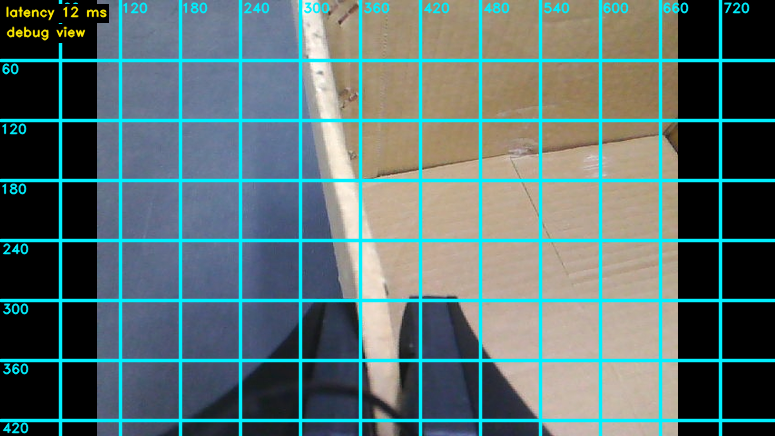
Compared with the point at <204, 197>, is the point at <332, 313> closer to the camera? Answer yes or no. Yes
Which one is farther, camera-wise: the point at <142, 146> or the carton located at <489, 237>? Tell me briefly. I'd go with the point at <142, 146>.
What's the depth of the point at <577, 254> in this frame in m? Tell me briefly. About 0.319 m from the camera.
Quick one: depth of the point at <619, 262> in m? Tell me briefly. The depth is 0.318 m.
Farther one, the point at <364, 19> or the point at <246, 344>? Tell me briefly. The point at <246, 344>.
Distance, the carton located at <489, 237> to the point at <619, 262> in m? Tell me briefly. About 0.093 m, straight-line.
